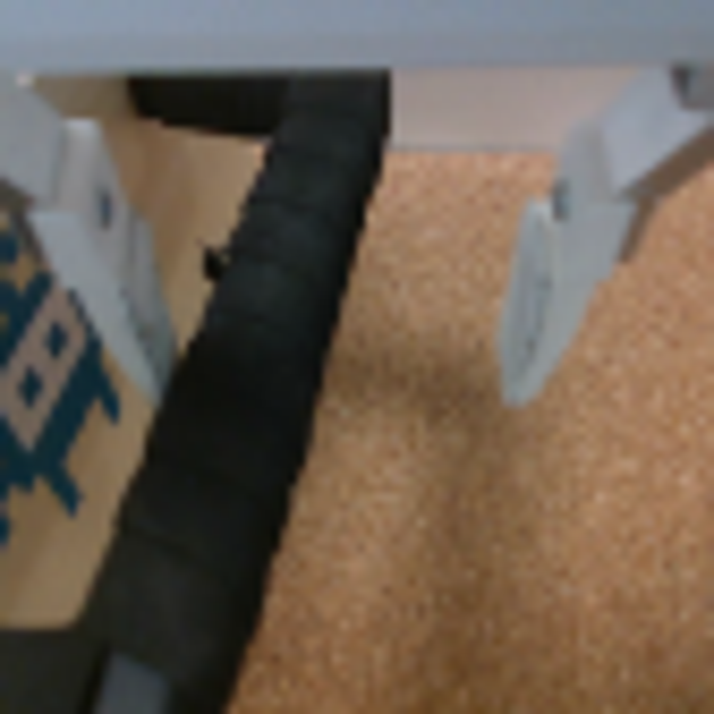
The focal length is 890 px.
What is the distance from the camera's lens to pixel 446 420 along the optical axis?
360 millimetres

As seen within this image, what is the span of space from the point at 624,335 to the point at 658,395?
33 millimetres

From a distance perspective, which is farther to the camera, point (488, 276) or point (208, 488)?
point (488, 276)

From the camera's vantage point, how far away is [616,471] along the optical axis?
338mm

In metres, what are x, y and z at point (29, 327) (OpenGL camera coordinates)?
(-0.068, 0.006, -0.182)

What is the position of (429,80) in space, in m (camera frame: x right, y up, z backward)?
(0.034, 0.149, -0.482)

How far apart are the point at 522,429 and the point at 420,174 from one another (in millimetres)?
162

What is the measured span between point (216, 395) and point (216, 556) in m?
0.03

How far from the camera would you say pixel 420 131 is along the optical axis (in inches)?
18.45

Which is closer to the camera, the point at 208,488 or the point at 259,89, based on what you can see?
the point at 208,488

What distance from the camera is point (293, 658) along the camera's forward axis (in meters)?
0.30

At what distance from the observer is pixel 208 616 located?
13.2 cm

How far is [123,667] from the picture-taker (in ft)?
0.41

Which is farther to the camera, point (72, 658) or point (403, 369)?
point (403, 369)

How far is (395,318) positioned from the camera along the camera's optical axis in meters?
0.40

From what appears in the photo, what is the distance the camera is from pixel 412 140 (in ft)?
1.53

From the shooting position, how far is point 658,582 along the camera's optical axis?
309mm

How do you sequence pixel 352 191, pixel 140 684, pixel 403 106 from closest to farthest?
pixel 140 684, pixel 352 191, pixel 403 106

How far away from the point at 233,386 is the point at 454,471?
0.666 ft

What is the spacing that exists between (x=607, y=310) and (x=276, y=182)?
0.24 m

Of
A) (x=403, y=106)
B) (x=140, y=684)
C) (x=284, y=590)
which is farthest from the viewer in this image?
(x=403, y=106)

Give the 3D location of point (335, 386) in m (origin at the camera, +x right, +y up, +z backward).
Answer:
(-0.013, -0.012, -0.376)

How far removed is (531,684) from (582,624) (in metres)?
0.03
